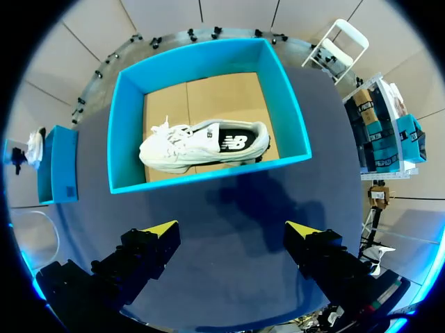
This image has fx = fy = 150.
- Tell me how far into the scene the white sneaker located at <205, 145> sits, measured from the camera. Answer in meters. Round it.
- ~0.24 m
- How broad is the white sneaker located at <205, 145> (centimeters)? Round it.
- ~8 cm
